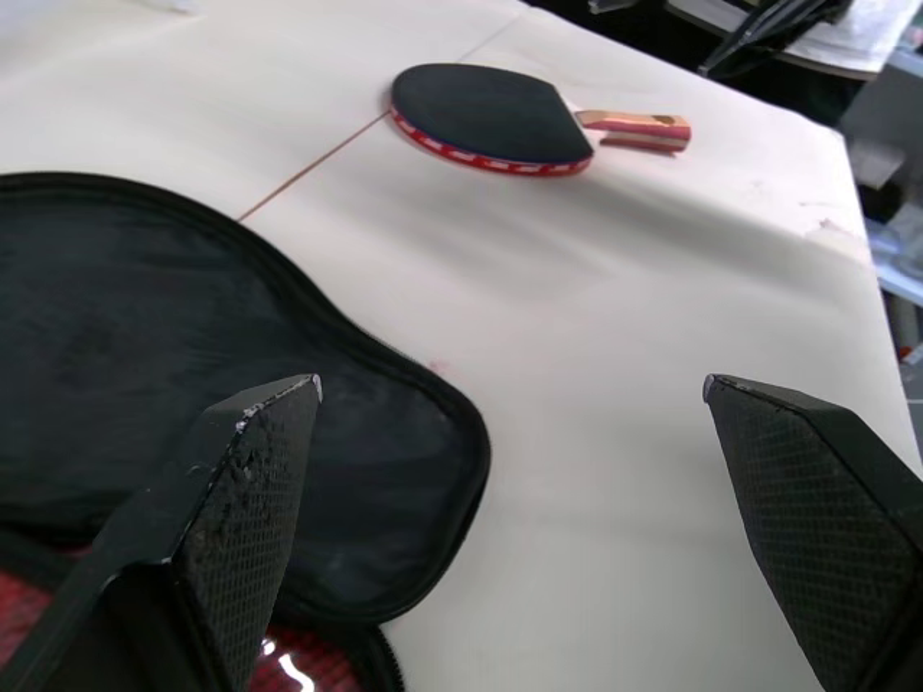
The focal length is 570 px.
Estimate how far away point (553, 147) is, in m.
0.429
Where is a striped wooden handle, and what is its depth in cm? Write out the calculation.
Location: (658, 133)
Edges: (586, 128), (690, 135)
Apparent span = √((690 − 586)² + (135 − 128)²) = 104 px
Physical span ≈ 9.4 cm
Depth = focal length × physical span ÷ apparent span = 570 × 9.4 ÷ 104 = 51.5 cm
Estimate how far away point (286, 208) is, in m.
0.318
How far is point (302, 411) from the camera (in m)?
0.095
